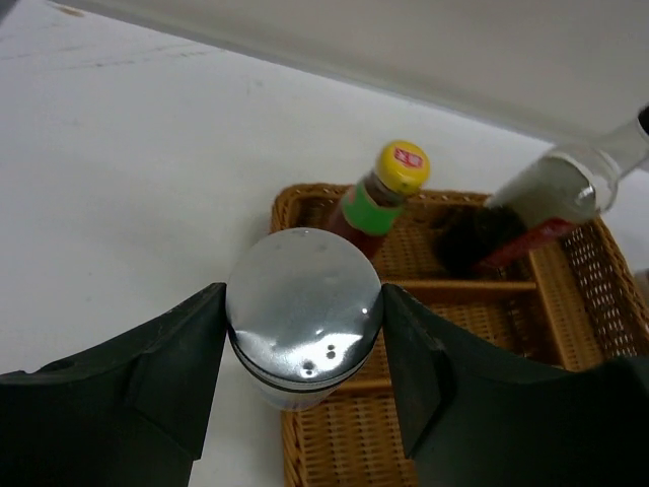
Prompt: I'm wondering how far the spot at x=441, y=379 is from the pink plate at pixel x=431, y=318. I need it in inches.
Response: Pink plate not visible

Prompt: Which sits further from the lens, the brown wicker tray at pixel x=507, y=335 or the spot at x=387, y=450?
Response: brown wicker tray at pixel x=507, y=335

Prompt: Find a silver-lid jar and give the pixel.
Response: x=302, y=327

